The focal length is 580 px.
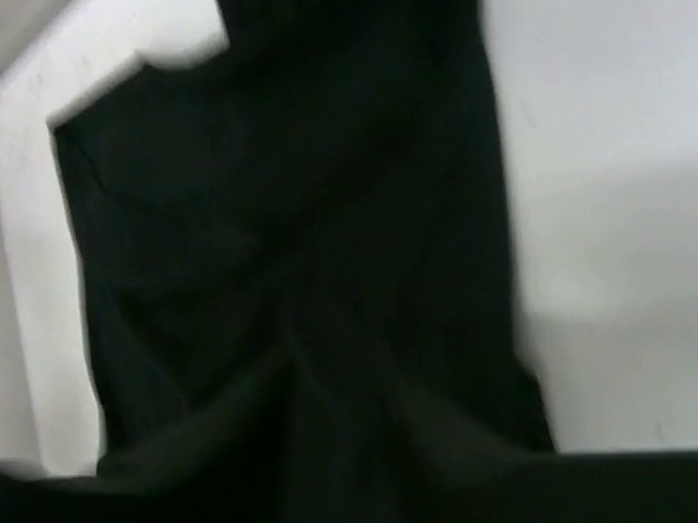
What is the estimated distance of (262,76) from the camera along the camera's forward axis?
11.54 inches

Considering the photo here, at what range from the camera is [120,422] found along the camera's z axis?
0.474m

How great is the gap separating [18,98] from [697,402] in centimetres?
64.1

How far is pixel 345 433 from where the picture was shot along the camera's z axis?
0.277m

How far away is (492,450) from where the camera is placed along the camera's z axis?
77 millimetres

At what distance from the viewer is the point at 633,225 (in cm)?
17.6

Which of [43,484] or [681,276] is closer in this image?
[43,484]

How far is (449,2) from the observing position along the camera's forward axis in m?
0.214

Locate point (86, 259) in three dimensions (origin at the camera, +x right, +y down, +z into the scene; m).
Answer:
(-0.214, -0.002, 0.469)

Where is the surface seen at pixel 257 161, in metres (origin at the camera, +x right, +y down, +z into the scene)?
(-0.048, -0.052, 0.302)

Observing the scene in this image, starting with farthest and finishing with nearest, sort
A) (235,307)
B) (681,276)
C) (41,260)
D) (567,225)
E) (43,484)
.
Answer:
(41,260) > (235,307) > (567,225) > (681,276) > (43,484)

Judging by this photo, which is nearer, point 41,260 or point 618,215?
point 618,215

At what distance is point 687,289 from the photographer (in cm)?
16.6

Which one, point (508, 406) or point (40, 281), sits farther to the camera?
point (40, 281)

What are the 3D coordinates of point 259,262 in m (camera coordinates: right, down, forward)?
(-0.048, 0.001, 0.310)

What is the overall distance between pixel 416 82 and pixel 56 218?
44.5 centimetres

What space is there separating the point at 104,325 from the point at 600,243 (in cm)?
41.1

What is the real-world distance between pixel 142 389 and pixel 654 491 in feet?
1.477

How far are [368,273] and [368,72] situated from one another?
3.34 inches

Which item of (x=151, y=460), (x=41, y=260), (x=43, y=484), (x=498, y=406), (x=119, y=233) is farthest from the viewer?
(x=41, y=260)

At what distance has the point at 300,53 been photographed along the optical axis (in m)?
0.271

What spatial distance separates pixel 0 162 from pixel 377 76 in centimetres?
58.9

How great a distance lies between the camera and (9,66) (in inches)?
23.25
